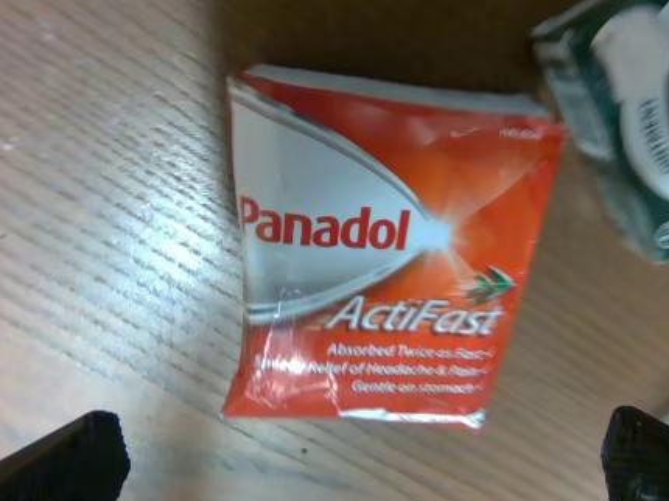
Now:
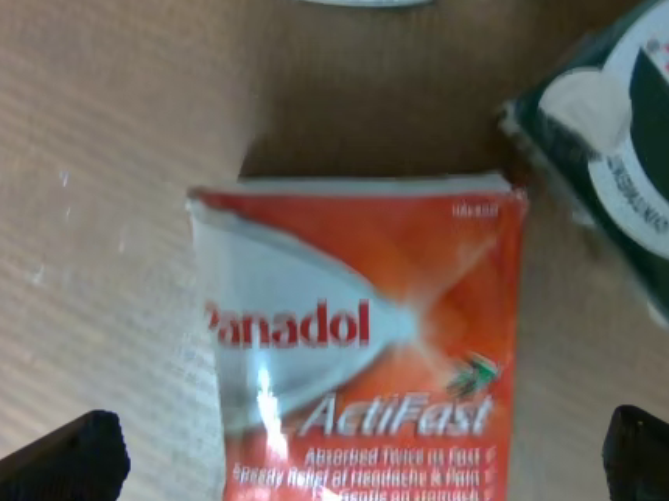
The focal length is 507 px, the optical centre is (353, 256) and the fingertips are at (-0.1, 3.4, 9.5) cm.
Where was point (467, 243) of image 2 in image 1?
[508, 166]
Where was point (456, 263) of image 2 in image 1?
[496, 184]
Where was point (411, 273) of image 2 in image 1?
[453, 188]
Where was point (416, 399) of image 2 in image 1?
[437, 303]
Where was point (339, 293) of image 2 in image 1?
[386, 200]
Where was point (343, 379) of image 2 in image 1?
[374, 281]
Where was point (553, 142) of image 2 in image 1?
[597, 76]
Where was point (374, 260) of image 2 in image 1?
[419, 172]
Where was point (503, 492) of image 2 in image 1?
[491, 384]
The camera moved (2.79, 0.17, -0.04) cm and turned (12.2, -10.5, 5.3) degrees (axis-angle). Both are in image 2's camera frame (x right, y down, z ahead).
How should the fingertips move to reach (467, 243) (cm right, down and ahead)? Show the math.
Same point in image 1: (508, 166)
Lens distortion: small
Corrected for the turn = (508, 166) rotated by (-12.2, 10.5, -5.3) degrees = (608, 253)
Shift in x = 608 − 467 = 141 px
Pixels from centre = 608 − 353 = 255 px
Depth = (focal length × move right − pixels from centre × move ahead) ÷ shift = (507 × 2.79 − 255 × (-0.04)) ÷ 141 = (1414.53 − (-10.2)) ÷ 141 = 1424.73 ÷ 141 = 10.1 cm
Right of the camera = (x − centre x) × depth ÷ focal length = (467 − 353) × 10.1 ÷ 507 = 2.3 cm
Down from the camera = (y − centre y) × depth ÷ focal length = (243 − 256) × 10.1 ÷ 507 = -0.3 cm
Offset = (right, down, depth) − fingertips = (2.3, -0.3, 10.1) − (-0.1, 3.4, 9.5) = (2.4, -3.7, 0.6) cm
Is that point where the fingertips would close? no
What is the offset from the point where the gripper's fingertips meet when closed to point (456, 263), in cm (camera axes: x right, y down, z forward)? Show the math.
Same point in image 1: (496, 184)
Lens distortion: small
Corrected for the turn = (496, 184) rotated by (-12.2, 10.5, -5.3) degrees = (598, 273)
Shift in x = 598 − 456 = 142 px
Pixels from centre = 598 − 353 = 245 px
Depth = (focal length × move right − pixels from centre × move ahead) ÷ shift = (507 × 2.79 − 245 × (-0.04)) ÷ 142 = (1414.53 − (-9.8)) ÷ 142 = 1424.33 ÷ 142 = 10.0 cm
Right of the camera = (x − centre x) × depth ÷ focal length = (456 − 353) × 10.0 ÷ 507 = 2.0 cm
Down from the camera = (y − centre y) × depth ÷ focal length = (263 − 256) × 10.0 ÷ 507 = 0.1 cm
Offset = (right, down, depth) − fingertips = (2.0, 0.1, 10.0) − (-0.1, 3.4, 9.5) = (2.1, -3.3, 0.5) cm
Is that point where the fingertips would close? no
